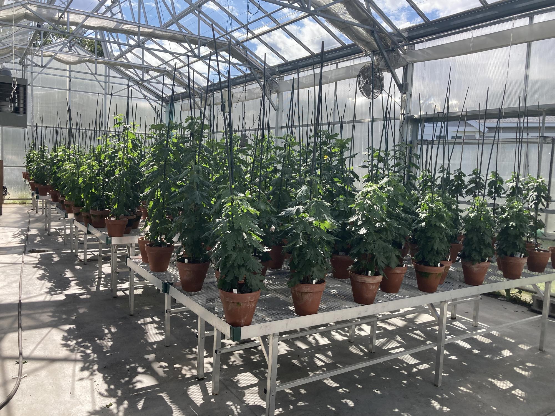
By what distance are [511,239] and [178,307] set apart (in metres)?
3.71

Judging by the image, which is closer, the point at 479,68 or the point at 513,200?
the point at 513,200

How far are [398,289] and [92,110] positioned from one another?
13821 mm

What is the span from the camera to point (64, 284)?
553 centimetres

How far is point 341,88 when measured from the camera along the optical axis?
839 cm

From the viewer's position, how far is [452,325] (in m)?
4.77

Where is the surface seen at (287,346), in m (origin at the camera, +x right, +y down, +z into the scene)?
(0.09, 1.33, 4.01)

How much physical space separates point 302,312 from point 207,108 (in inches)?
511

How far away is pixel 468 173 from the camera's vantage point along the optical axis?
6547 mm

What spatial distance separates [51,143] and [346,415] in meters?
14.0

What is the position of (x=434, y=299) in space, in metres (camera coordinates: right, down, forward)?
(1.22, 0.71, 3.23)

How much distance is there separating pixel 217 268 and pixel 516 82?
5189 millimetres

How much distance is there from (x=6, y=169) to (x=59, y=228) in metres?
4.75

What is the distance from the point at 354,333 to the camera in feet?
13.9

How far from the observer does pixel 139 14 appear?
27.8 feet

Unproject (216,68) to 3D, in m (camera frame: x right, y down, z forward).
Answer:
(-1.72, -3.91, 11.63)

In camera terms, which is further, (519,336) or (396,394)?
(519,336)

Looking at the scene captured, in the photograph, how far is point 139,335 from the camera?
403 cm

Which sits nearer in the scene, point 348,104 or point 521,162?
point 521,162

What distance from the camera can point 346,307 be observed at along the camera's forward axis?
9.47 feet

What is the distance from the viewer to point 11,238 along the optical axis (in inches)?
324

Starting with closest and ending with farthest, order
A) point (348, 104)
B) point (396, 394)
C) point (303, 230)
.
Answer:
point (303, 230) < point (396, 394) < point (348, 104)

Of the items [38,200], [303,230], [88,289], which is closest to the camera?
[303,230]
